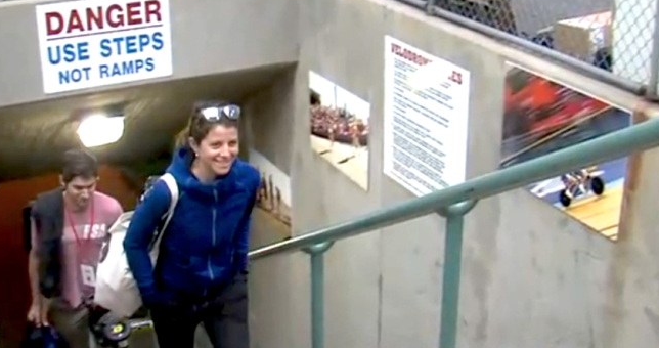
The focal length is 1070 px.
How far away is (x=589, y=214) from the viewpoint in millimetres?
5016

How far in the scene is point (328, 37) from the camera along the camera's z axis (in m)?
7.36

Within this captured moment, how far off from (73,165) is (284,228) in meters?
4.36

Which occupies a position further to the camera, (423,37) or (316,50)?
(316,50)

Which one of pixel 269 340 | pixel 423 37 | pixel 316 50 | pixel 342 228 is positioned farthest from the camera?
pixel 269 340

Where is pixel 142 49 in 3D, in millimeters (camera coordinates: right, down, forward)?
(-1269, -845, 7291)

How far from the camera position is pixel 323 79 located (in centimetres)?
753

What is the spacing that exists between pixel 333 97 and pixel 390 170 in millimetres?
887

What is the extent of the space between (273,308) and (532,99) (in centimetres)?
428

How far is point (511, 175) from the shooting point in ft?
8.51

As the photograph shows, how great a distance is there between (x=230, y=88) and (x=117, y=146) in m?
2.14

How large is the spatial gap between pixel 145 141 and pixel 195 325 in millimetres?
6053

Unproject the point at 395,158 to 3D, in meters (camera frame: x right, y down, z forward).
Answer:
(0.42, -0.10, 6.75)

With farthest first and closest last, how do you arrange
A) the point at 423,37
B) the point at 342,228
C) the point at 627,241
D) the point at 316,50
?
the point at 316,50 → the point at 423,37 → the point at 627,241 → the point at 342,228

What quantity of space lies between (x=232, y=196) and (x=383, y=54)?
3215 mm

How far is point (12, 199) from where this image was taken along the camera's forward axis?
1071cm

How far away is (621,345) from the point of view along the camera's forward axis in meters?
4.85

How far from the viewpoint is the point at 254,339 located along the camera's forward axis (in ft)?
31.4

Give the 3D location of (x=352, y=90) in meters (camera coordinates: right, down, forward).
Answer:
(0.15, -0.56, 7.17)

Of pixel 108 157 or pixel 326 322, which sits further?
pixel 108 157

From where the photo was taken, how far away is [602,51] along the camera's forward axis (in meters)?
5.23

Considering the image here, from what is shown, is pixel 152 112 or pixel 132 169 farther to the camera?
pixel 132 169

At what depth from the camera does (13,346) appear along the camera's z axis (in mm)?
10572
